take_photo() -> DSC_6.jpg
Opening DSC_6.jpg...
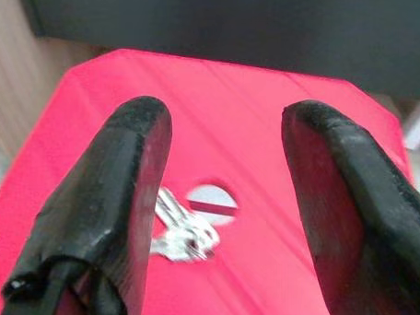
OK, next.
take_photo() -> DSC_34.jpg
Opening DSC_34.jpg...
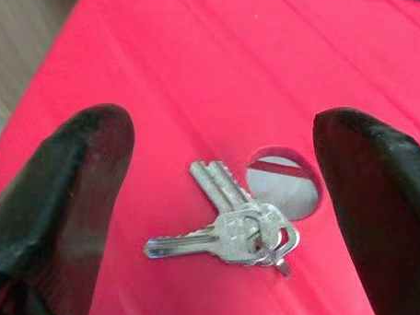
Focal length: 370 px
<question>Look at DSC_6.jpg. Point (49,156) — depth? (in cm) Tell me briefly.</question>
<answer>Depth: 23.4 centimeters.</answer>
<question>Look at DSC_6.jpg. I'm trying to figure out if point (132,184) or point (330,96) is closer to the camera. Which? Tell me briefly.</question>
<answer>It looks like point (132,184) is nearer.</answer>
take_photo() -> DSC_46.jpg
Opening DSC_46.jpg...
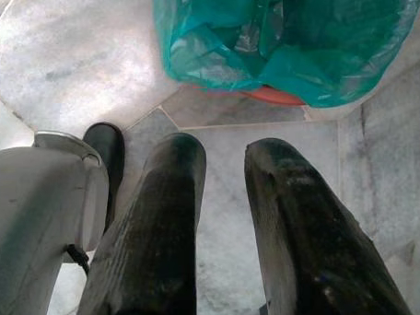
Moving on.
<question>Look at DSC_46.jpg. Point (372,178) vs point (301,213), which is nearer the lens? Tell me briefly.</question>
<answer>That would be point (301,213).</answer>
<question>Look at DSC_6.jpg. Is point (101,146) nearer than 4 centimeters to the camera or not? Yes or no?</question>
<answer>no</answer>
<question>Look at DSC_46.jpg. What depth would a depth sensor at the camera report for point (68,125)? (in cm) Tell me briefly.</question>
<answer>I'd say 59.5 centimeters.</answer>
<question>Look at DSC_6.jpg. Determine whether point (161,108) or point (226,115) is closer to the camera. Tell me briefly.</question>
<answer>Looks like point (161,108).</answer>
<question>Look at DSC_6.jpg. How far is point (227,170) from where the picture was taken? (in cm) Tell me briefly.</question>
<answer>It's roughly 22.7 centimeters from the lens.</answer>
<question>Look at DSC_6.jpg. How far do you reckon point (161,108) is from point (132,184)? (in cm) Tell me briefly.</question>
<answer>Straight line: 3.2 centimeters.</answer>
